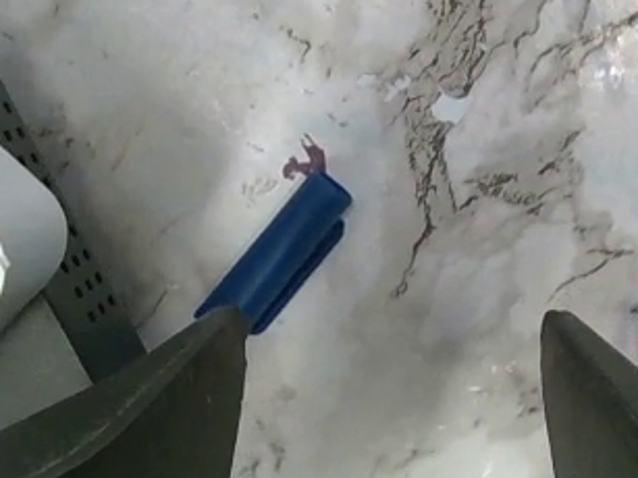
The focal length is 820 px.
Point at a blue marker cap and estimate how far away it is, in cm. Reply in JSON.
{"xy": [267, 277], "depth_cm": 18.0}
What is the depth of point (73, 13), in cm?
17.2
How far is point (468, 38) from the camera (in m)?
0.177
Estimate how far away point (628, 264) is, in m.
0.188
